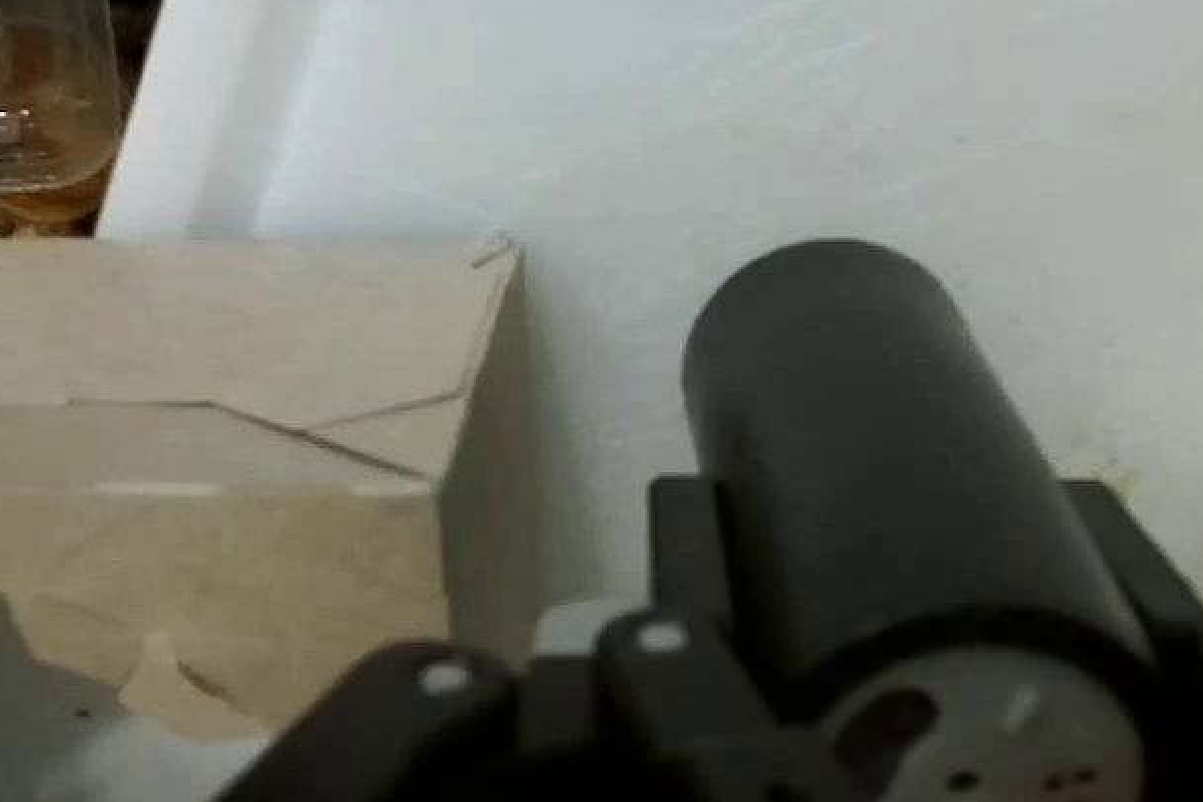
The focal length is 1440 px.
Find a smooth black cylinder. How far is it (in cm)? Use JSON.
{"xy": [909, 547], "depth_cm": 13.4}
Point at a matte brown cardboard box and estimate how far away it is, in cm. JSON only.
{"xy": [140, 458], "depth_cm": 14.9}
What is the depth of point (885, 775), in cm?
13.1
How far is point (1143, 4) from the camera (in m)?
0.20
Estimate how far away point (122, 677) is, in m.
0.15
